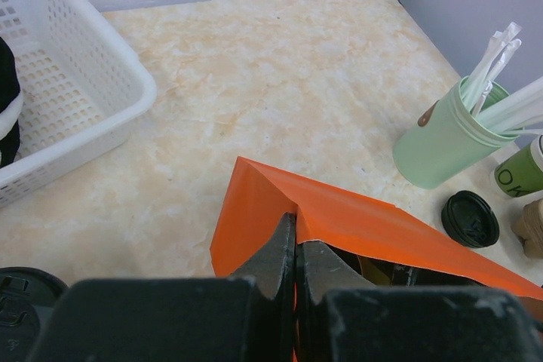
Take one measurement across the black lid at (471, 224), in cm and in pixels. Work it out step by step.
Actual size ≈ 9.0 cm
Endpoints: (454, 194), (483, 246)
Size in the image = √((483 − 454)² + (246 − 194)²) = 60 px
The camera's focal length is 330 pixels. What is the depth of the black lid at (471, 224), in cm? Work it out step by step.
Depth = focal length × actual size / size in the image = 330 × 9.0 / 60 = 49.5 cm
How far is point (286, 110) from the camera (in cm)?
52.4
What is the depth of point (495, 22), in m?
0.681
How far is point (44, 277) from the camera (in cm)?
23.8
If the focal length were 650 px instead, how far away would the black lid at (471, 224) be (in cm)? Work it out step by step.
Depth = focal length × actual size / size in the image = 650 × 9.0 / 60 = 97.5 cm
